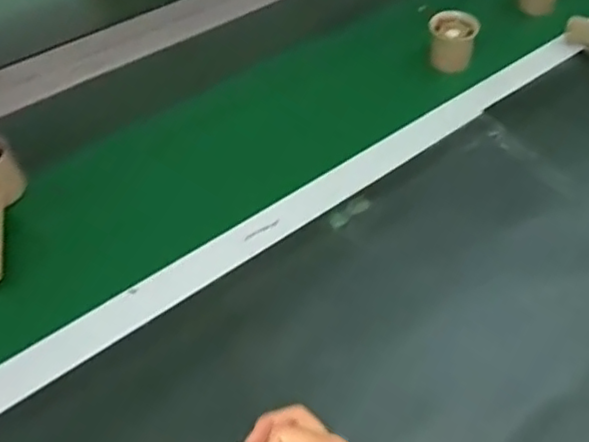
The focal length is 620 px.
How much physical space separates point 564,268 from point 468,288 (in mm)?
93

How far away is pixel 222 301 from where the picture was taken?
1.834 feet

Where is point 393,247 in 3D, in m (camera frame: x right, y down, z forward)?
(0.095, 0.024, 0.577)

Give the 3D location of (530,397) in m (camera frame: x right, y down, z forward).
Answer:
(0.188, 0.138, 0.490)

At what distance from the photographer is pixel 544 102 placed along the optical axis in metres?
0.675

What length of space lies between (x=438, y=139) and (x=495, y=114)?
8.0cm

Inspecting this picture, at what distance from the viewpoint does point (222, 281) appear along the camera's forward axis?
0.572 meters

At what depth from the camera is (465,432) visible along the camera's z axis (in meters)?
0.478

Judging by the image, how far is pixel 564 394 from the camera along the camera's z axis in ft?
1.600

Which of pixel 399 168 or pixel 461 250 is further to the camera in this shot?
pixel 399 168

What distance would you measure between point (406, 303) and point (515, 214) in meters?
0.149

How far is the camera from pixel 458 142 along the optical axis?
25.58 inches

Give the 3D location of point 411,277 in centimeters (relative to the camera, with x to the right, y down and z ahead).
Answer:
(10.8, 5.0, 56.0)

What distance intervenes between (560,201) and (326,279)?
24.9 centimetres

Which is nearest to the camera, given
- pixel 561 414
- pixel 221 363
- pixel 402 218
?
pixel 561 414

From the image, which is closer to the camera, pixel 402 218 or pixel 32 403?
pixel 32 403

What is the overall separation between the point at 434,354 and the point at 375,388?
5.7 centimetres

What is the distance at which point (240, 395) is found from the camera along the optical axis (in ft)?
1.707

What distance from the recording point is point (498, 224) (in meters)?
0.586

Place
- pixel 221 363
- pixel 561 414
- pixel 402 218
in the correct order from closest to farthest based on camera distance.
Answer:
1. pixel 561 414
2. pixel 221 363
3. pixel 402 218

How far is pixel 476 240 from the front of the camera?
57.7 centimetres

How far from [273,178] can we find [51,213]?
23.7 cm
